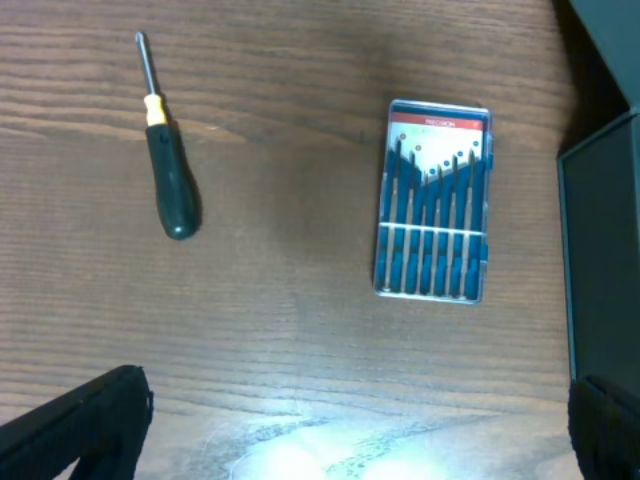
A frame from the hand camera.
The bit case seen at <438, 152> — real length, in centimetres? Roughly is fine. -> 13 centimetres or so.
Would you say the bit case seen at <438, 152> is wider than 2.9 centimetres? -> Yes
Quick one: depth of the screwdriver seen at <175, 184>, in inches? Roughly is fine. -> 11 inches.
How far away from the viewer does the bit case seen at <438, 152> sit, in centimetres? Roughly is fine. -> Roughly 30 centimetres.
